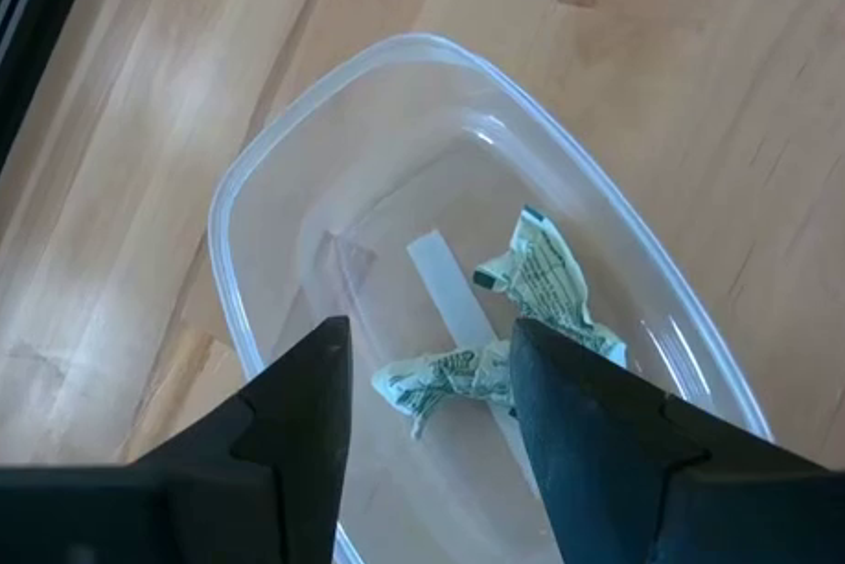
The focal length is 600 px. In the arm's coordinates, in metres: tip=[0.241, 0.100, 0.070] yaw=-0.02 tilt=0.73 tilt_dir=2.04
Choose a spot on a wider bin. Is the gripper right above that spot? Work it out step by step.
Wider bin: at (416, 148)
Spot straight below the gripper: (498, 364)
Gap right in the picture ≈ -0.024 m
Gap up in the picture ≈ 0.070 m
Picture right, in the arm's axes = (cos(yaw), sin(yaw)) = (cos(-0.02), sin(-0.02)) = (1.000, -0.020)
Picture up, in the arm's axes = (-sin(yaw), cos(yaw)) = (0.020, 1.000)
Move = gap right · picture right + gap up · picture up = -0.024 · (1.000, -0.020) + 0.070 · (0.020, 1.000) = (-0.023, 0.070) m
New position = tip + move = (0.241, 0.100) + (-0.023, 0.070) = (0.218, 0.170) m
Distance to move = √((-0.023)² + 0.070²) = 0.074 m
Lined up (within 0.02 m)? 0.074 ≥ 0.02, so no
